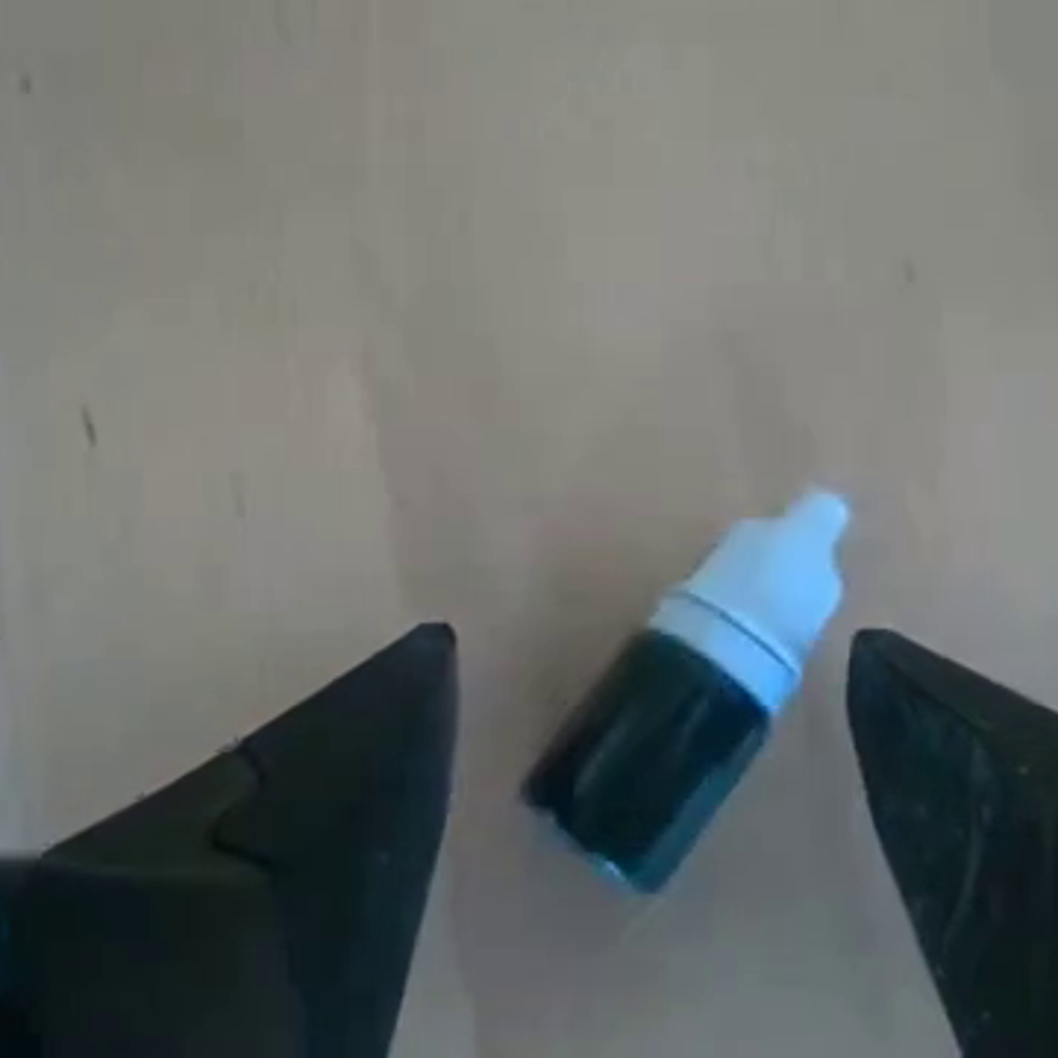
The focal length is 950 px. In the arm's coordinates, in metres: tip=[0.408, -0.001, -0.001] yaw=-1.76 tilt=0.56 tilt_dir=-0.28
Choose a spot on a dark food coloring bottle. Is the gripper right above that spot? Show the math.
Dark food coloring bottle: at (656, 747)
Going straight down, the gripper lands at: (658, 692)
Error right in the picture ≈ -0.002 m
Error up in the picture ≈ -0.006 m
Picture right, in the arm's axes = (cos(yaw), sin(yaw)) = (cos(-1.76), sin(-1.76)) = (-0.188, -0.982)
Picture up, in the arm's axes = (-sin(yaw), cos(yaw)) = (0.982, -0.188)
Move = error right * picture right + error up * picture up = -0.002 * (-0.188, -0.982) + (-0.006) * (0.982, -0.188) = (-0.006, 0.003) m
New position = tip + move = (0.408, -0.001) + (-0.006, 0.003) = (0.402, 0.002) m
Length of the move = sqrt((-0.006)^2 + 0.003^2) = 0.007 m
Lined up (within 0.02 m)? 0.007 < 0.02, so yes
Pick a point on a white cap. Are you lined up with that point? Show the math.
White cap: at (753, 606)
Going straight down, the gripper lands at: (658, 692)
Error right in the picture ≈ 0.009 m
Error up in the picture ≈ 0.009 m
Picture right, in the arm's axes = (cos(yaw), sin(yaw)) = (cos(-1.76), sin(-1.76)) = (-0.188, -0.982)
Picture up, in the arm's axes = (-sin(yaw), cos(yaw)) = (0.982, -0.188)
Move = error right * picture right + error up * picture up = 0.009 * (-0.188, -0.982) + 0.009 * (0.982, -0.188) = (0.007, -0.011) m
New position = tip + move = (0.408, -0.001) + (0.007, -0.011) = (0.415, -0.012) m
Length of the move = sqrt(0.007^2 + (-0.011)^2) = 0.013 m
Lined up (within 0.02 m)? 0.013 < 0.02, so yes
